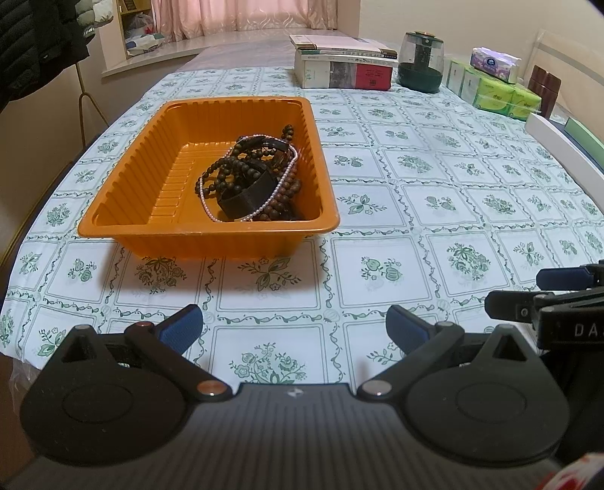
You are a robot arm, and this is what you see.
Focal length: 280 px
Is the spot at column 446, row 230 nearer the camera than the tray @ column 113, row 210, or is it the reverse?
Looking at the spot at column 446, row 230 and the tray @ column 113, row 210, what sits nearer the lens is the tray @ column 113, row 210.
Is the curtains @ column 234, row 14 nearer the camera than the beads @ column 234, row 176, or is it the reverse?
Looking at the curtains @ column 234, row 14 and the beads @ column 234, row 176, what sits nearer the lens is the beads.
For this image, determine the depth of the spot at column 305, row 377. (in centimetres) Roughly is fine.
The spot at column 305, row 377 is at a depth of 18 centimetres.
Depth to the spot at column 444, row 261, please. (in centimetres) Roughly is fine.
Seen from the camera, the spot at column 444, row 261 lies at a depth of 25 centimetres.
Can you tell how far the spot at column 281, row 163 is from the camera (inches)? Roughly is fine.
Relative to the camera, the spot at column 281, row 163 sits at a depth of 12 inches.
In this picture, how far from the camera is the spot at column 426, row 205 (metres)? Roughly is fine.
Seen from the camera, the spot at column 426, row 205 lies at a depth of 0.30 metres.
